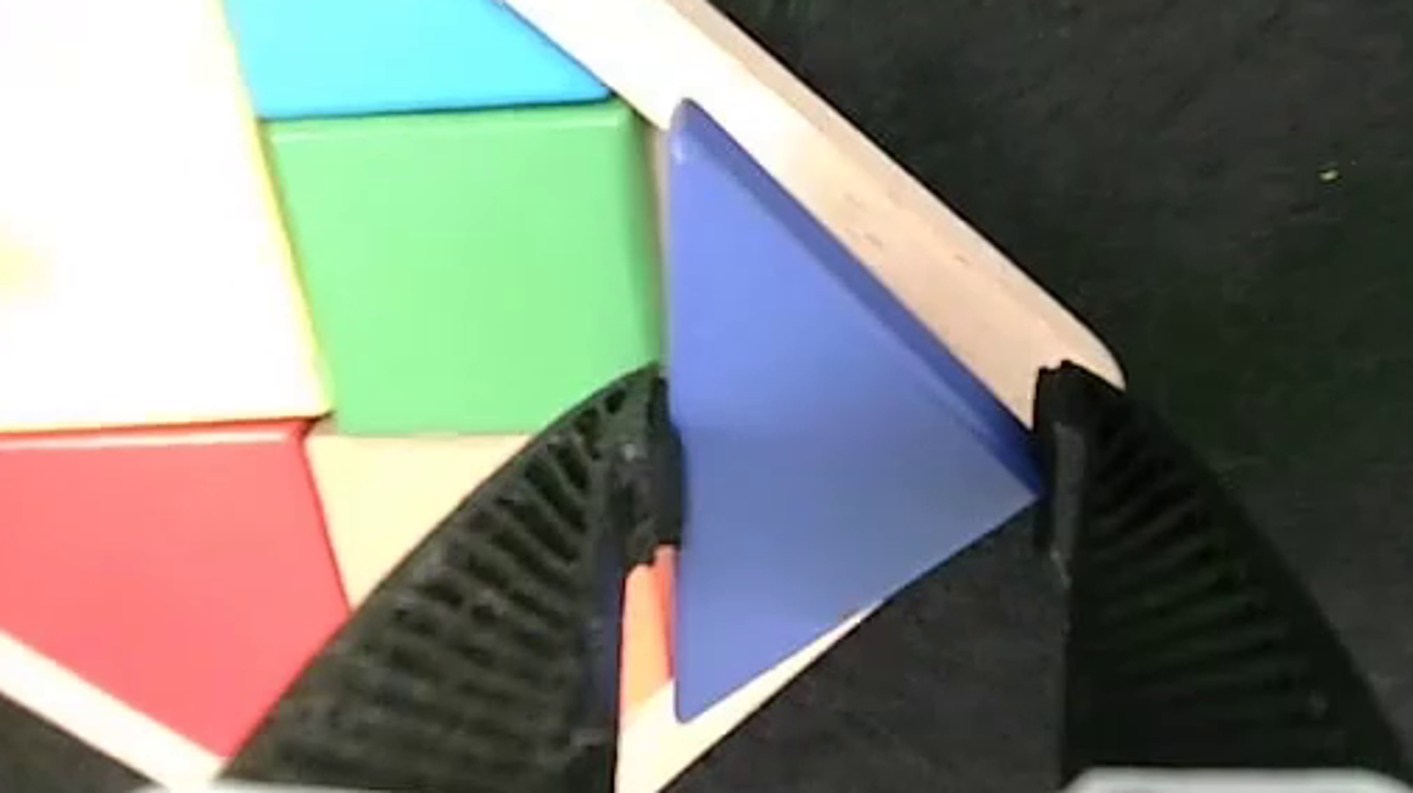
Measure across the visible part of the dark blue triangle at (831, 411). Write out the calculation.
True span ≈ 3.2 cm
Opposite edges: (672, 414), (1004, 409)
Span in the image = √((1004 - 672)² + (414 - 409)²) = 332 px
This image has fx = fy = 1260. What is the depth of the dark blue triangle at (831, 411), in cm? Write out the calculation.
Distance = focal length · true span / span in the image = 1260 · 3.2 / 332 = 12.1 cm
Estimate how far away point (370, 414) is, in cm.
13.7
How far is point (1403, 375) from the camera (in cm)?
13.8
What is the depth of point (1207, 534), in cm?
10.2
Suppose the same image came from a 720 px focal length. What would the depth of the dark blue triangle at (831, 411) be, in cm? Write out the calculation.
Distance = focal length · true span / span in the image = 720 · 3.2 / 332 = 6.9 cm
